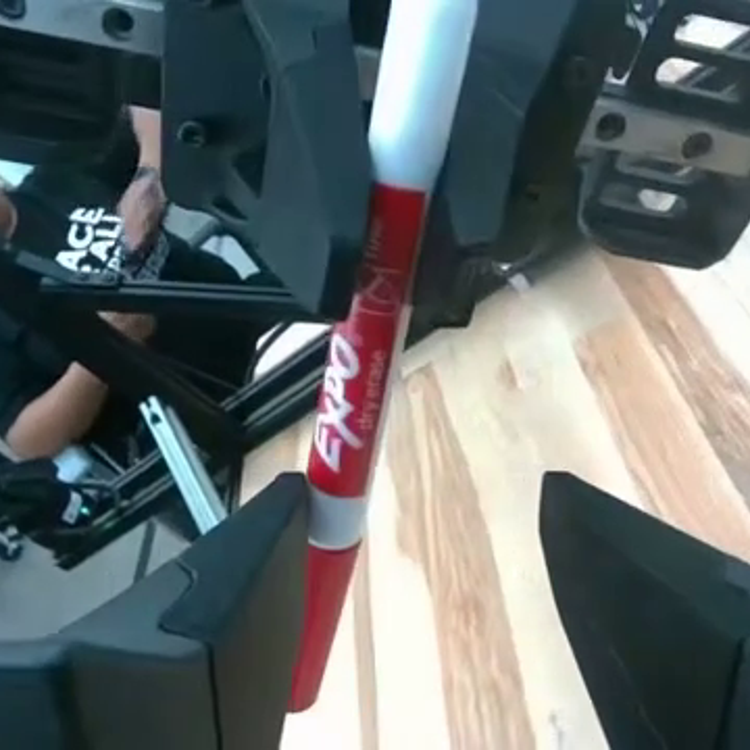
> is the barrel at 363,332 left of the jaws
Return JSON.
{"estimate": true}
